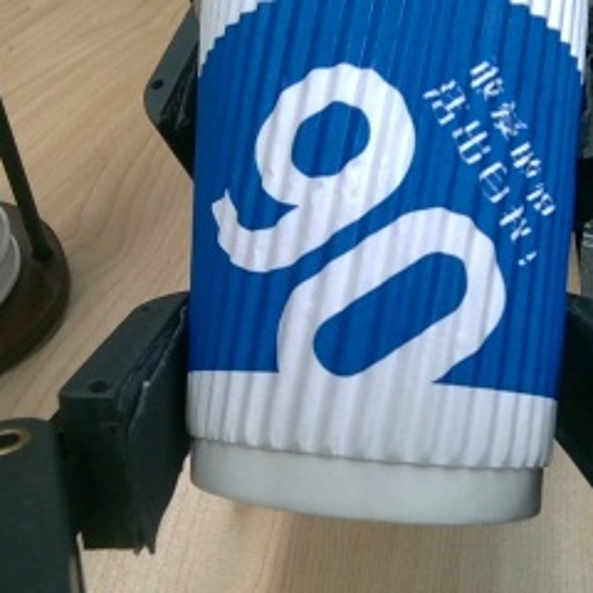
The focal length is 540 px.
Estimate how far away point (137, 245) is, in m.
0.260
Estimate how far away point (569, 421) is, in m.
0.088
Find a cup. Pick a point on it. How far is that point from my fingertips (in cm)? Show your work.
Where the fingertips would meet: pixel (360, 332), depth ≈ 11.4 cm
Cup: pixel (384, 179), depth ≈ 6.6 cm
Forward = object depth - fingertip depth = 6.6 - 11.4 = -4.8 cm
Right of the fingertips ≈ -0.1 cm
Down from the fingertips ≈ -2.2 cm
Distance = √(forward² + right² + down²) = √((-4.8)² + (-0.1)² + (-2.2)²) = 5.3 cm
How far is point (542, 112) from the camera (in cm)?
6.9
